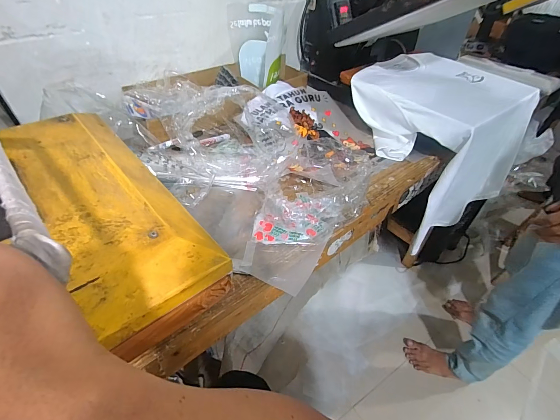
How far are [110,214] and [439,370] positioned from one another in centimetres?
122.3

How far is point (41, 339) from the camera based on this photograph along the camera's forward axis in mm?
118

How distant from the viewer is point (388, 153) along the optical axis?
2.485 ft

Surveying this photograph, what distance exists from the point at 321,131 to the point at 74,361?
0.745 m

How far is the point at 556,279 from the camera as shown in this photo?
661 millimetres

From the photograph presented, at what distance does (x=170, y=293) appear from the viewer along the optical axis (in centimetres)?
29.1

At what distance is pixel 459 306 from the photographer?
51.07 inches

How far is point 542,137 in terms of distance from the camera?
1.283 metres

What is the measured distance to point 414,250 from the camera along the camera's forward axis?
2.788 feet

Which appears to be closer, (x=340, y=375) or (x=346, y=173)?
(x=346, y=173)

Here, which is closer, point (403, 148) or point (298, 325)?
point (403, 148)

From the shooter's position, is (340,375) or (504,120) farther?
(340,375)

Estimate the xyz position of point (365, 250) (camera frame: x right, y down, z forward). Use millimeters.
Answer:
(358, 171, 1308)

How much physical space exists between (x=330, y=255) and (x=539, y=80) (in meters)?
0.992

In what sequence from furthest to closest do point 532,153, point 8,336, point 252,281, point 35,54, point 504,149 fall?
point 532,153 → point 504,149 → point 35,54 → point 252,281 → point 8,336

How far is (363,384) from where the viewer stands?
109.0cm

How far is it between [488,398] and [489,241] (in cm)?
76.2

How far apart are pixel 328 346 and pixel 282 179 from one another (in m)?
0.788

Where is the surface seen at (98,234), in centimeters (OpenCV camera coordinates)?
(-17.5, 2.4, 30.0)

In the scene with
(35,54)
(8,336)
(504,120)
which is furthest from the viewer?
(504,120)

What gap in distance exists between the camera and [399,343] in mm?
1181

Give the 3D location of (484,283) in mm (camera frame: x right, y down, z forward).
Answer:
(889, 319, 1359)

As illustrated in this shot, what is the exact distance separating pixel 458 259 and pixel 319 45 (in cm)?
116.3
